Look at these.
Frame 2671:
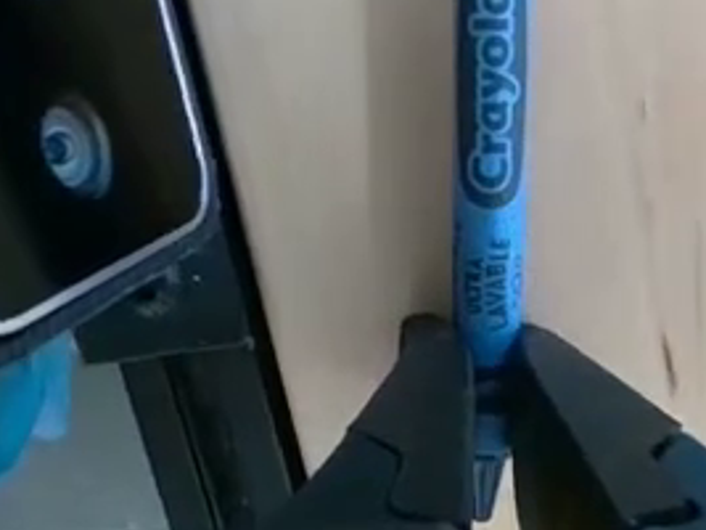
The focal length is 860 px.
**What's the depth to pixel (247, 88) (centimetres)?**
10.3

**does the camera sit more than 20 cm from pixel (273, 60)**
no

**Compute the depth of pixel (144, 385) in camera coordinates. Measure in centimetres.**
11.6

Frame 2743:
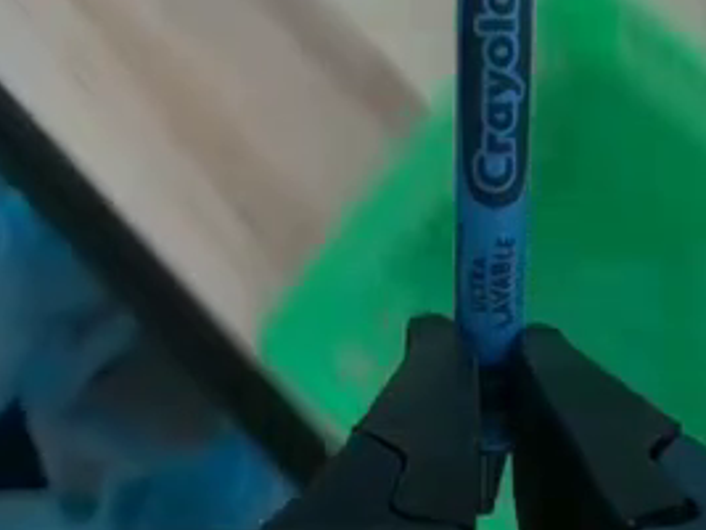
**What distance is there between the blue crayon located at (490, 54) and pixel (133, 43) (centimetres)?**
19.7

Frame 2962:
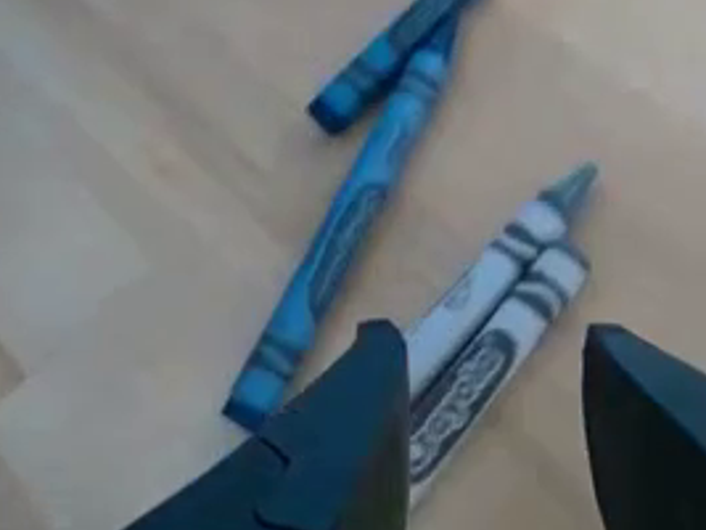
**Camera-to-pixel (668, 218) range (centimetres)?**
14.9

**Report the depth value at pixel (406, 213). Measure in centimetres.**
16.5

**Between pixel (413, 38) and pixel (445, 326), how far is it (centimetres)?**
6.6

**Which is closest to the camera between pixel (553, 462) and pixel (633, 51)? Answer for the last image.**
pixel (553, 462)

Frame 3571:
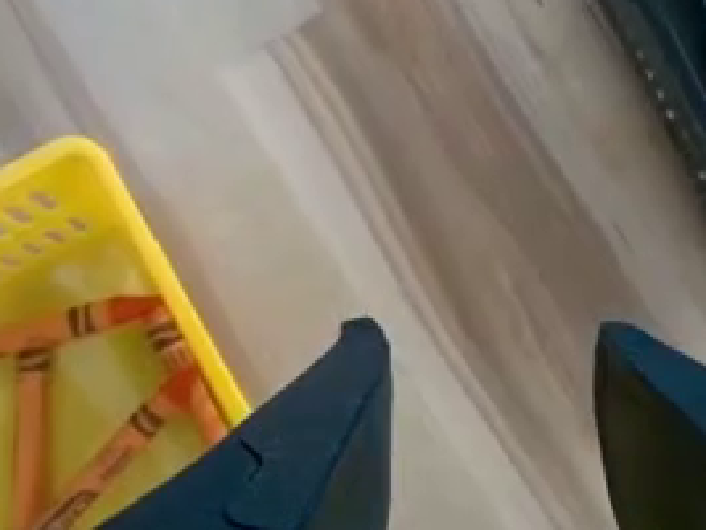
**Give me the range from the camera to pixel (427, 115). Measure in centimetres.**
26.8

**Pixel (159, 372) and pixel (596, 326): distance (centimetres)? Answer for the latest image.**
13.4

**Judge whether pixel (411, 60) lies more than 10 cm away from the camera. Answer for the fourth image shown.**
yes

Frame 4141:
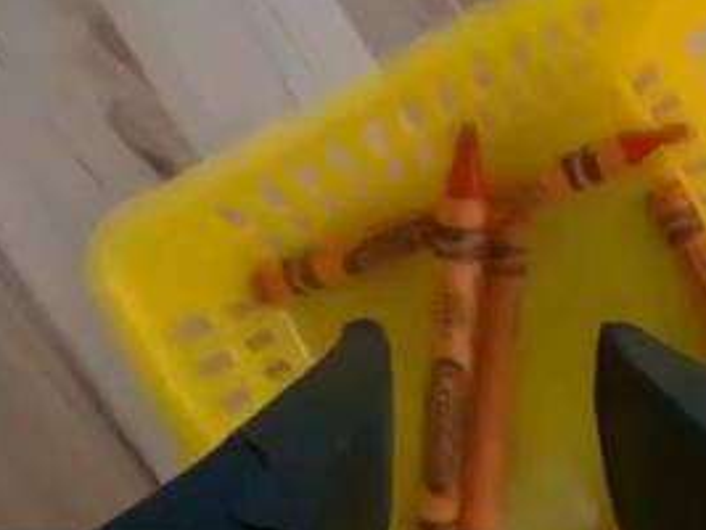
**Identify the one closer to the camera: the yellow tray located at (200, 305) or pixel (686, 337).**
yellow tray located at (200, 305)

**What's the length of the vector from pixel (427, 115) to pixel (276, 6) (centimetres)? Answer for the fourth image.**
5.8

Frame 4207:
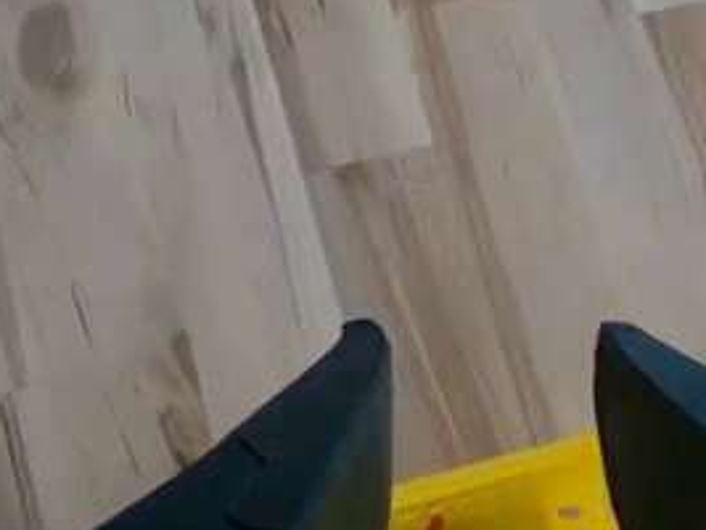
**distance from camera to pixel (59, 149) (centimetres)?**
26.2

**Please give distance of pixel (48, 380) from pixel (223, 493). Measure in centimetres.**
19.5

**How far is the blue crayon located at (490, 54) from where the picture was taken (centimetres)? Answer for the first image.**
8.7

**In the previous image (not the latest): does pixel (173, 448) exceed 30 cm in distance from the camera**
no

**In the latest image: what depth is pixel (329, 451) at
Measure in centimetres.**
7.2

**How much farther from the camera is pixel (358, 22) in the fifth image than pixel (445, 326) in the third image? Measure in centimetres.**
4.3

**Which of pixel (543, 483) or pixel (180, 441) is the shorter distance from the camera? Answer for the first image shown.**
pixel (543, 483)

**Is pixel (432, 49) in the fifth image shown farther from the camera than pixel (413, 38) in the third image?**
no

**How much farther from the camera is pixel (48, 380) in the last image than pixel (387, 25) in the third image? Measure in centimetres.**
5.9

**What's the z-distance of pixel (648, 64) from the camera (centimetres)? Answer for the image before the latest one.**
16.3

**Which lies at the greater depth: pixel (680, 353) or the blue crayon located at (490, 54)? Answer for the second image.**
pixel (680, 353)

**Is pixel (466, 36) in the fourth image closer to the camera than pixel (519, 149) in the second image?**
no

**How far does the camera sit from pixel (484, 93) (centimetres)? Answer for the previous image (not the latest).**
15.1

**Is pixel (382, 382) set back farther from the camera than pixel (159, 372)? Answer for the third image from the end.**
no

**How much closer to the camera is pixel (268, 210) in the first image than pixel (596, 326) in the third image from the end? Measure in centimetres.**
16.1

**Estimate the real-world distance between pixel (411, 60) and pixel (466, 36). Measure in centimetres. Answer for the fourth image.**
2.0

